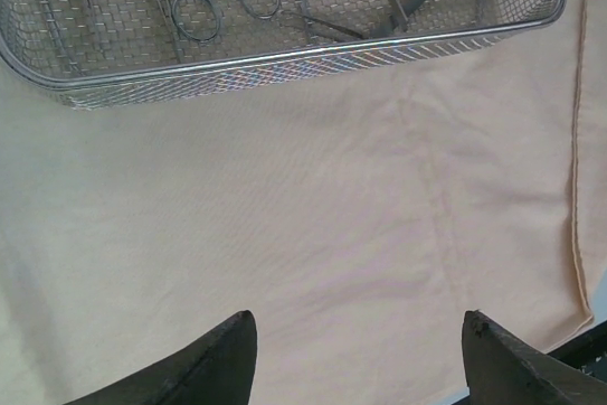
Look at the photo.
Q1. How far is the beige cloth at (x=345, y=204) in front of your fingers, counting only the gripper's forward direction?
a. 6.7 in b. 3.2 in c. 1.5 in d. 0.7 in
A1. a

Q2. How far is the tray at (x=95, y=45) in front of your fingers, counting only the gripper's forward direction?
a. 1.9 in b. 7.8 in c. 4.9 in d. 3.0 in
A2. b

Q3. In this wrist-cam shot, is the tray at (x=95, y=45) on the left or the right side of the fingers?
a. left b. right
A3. a

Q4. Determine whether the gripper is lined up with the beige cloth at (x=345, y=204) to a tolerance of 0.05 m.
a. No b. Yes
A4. a

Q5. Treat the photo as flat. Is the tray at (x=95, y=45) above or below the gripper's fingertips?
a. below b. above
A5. b

